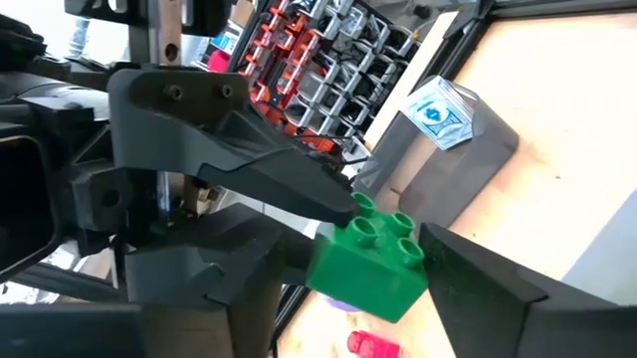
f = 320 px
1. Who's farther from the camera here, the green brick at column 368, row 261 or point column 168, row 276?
point column 168, row 276
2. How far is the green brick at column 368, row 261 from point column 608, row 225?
18.1 cm
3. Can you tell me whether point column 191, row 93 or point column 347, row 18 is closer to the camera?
point column 191, row 93
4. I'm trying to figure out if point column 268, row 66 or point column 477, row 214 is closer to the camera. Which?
point column 477, row 214
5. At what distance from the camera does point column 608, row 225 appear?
18.7 cm
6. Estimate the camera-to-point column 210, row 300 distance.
5.8 cm
